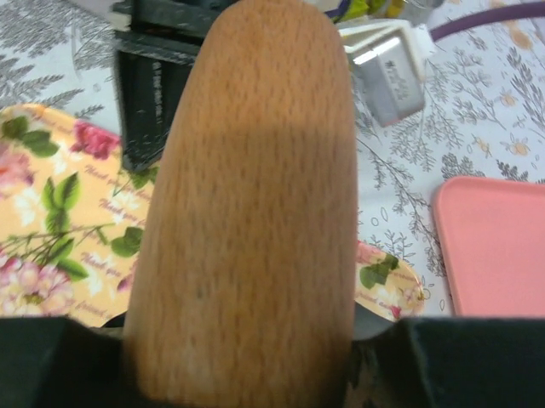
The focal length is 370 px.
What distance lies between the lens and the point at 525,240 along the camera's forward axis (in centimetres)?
31.0

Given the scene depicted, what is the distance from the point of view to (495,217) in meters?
0.310

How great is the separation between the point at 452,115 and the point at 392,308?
0.663ft

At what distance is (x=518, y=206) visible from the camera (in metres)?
0.323

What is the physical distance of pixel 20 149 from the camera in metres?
0.223

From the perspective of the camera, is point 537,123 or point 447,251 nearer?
point 447,251

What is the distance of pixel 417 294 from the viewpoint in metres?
0.256

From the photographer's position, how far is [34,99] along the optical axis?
0.242 meters

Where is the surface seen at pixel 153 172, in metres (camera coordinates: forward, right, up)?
(0.242, -0.080, 0.021)

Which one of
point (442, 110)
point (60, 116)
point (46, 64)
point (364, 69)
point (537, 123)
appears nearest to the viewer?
point (364, 69)

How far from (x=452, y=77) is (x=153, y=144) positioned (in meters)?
0.305

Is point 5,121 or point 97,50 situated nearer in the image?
point 5,121

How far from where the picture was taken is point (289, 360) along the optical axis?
0.160 feet

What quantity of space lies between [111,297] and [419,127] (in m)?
0.284

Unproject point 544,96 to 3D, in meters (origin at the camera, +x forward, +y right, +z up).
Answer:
(0.402, 0.286, 0.114)

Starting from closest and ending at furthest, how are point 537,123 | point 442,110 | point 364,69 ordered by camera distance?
point 364,69, point 442,110, point 537,123

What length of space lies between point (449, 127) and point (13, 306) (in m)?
0.360

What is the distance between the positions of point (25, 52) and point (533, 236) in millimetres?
422

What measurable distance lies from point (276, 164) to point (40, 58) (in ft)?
0.920

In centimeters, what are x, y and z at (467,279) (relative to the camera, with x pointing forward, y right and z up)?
(27.9, 14.4, -5.6)

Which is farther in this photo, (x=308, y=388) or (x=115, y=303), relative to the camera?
(x=115, y=303)

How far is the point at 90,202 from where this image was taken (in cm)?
22.3

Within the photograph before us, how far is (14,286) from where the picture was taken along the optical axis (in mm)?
193
